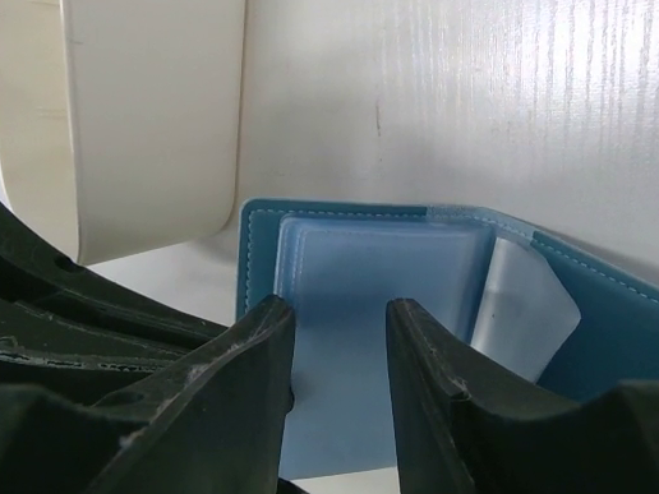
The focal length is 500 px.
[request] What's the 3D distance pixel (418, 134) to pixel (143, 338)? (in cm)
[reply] About 11.6 cm.
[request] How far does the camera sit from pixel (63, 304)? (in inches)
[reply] It's about 6.0 in away.
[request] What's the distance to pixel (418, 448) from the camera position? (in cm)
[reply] I'd estimate 8.8 cm.
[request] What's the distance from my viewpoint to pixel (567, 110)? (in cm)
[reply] Close to 14.7 cm.
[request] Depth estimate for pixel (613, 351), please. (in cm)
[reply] About 14.2 cm from the camera.
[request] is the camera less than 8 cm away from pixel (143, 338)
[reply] No
